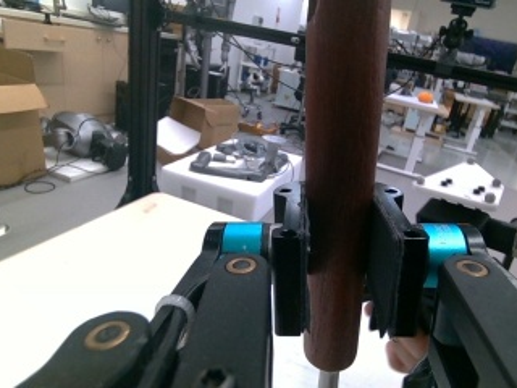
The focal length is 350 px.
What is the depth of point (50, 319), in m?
0.394
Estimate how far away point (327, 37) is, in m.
0.080
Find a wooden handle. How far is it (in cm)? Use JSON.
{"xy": [346, 23], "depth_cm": 7.8}
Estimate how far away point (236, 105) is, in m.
3.034
